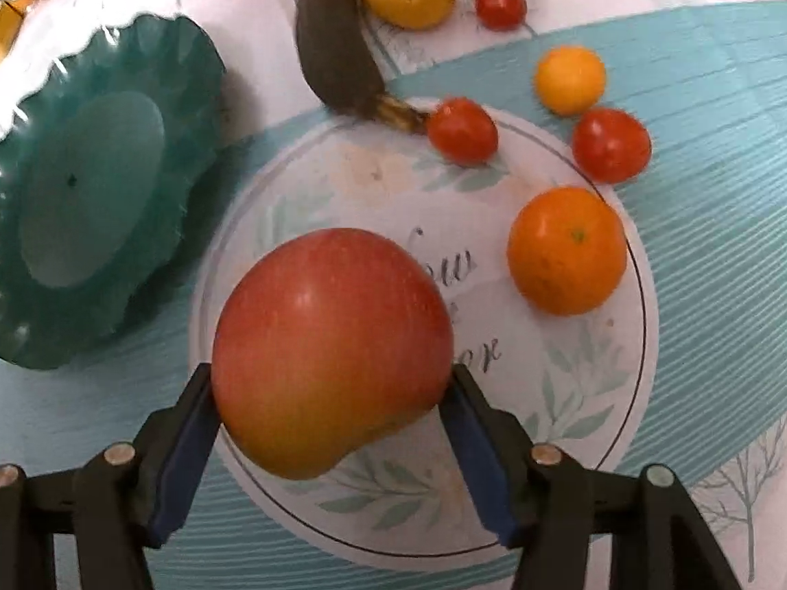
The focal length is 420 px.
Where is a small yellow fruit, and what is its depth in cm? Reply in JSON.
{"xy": [571, 75], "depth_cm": 14.4}
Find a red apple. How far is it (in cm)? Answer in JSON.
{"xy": [331, 350], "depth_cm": 8.1}
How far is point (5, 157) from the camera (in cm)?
25.0
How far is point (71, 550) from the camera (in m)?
0.171
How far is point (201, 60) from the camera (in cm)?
20.7
